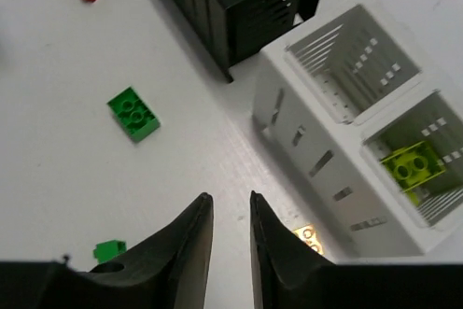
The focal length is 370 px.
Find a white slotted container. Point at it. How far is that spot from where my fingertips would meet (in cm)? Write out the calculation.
Where the fingertips would meet: at (231, 202), depth: about 14.9 cm
White slotted container: at (351, 94), depth: about 38.0 cm
Ahead = object depth - fingertip depth = 38.0 - 14.9 = 23.1 cm
Right of the fingertips: about 11.5 cm
Down from the fingertips: about -8.6 cm
Distance = sqrt(ahead^2 + right^2 + down^2) = sqrt(23.1^2 + 11.5^2 + (-8.6)^2) = 27.2 cm
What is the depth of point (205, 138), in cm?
39.6
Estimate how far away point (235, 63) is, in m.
0.412
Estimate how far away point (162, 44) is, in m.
0.425
